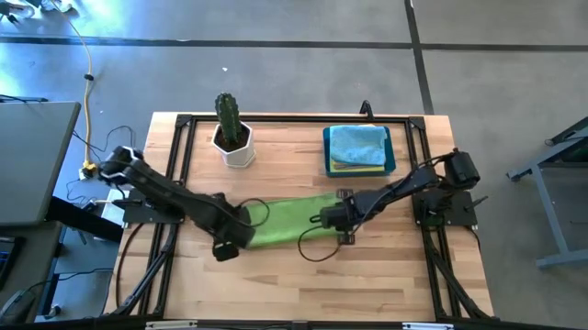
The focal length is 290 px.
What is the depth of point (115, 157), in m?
0.673
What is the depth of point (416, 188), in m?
0.689
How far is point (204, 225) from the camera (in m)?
0.631
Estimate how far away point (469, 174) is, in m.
0.661
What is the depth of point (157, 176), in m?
0.639
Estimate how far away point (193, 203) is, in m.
0.643
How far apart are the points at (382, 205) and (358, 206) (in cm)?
6.1
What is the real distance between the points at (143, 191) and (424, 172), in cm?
72.2
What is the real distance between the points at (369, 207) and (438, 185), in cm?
17.3
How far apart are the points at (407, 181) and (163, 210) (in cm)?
71.7
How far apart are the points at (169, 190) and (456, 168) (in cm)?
65.2
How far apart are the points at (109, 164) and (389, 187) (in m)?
0.666
